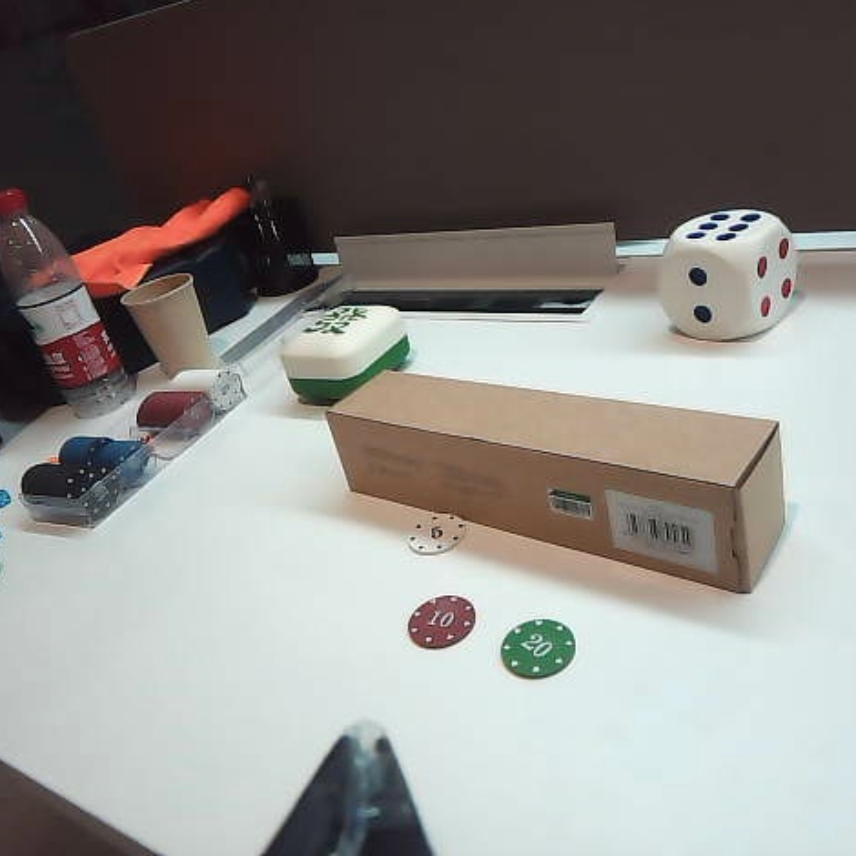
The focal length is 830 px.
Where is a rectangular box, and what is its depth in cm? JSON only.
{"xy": [558, 463], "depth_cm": 46.2}
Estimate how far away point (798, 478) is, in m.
0.49
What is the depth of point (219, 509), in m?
0.63
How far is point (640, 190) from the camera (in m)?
0.82
